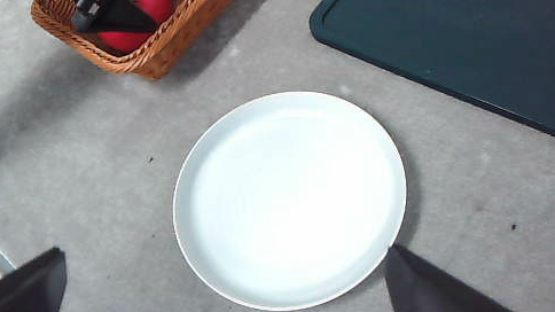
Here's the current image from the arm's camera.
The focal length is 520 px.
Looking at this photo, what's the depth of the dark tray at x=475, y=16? I'd estimate 44.1 cm.
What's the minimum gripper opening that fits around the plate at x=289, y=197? Probably around 18.4 cm.
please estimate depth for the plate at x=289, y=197 41.7 cm or so.
